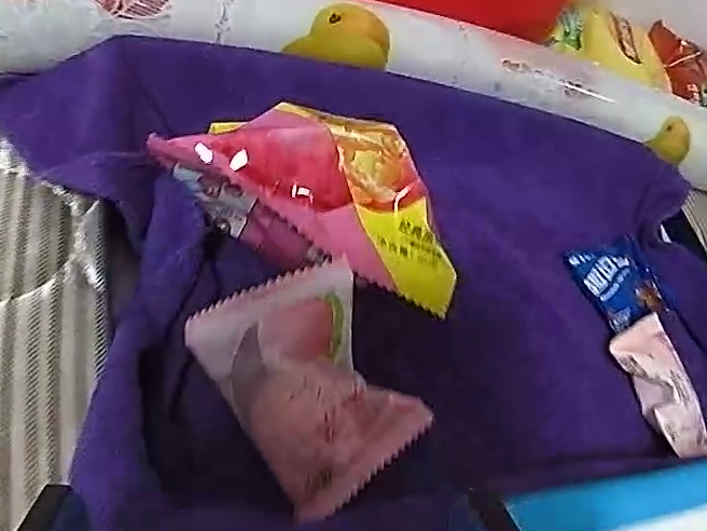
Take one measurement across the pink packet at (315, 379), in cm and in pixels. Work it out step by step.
True span ≈ 6.7 cm
Edges: (256, 288), (376, 472)
Span in the image = √((376 - 256)² + (472 - 288)²) = 220 px
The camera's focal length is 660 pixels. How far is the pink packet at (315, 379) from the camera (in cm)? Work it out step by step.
Distance from the camera = focal length · true span / span in the image = 660 · 6.7 / 220 = 20.1 cm
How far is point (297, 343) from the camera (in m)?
0.192
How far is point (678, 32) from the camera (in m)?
0.490
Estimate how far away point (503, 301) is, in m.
0.283
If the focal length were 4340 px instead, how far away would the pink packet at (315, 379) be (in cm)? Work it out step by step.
Distance from the camera = focal length · true span / span in the image = 4340 · 6.7 / 220 = 132.2 cm
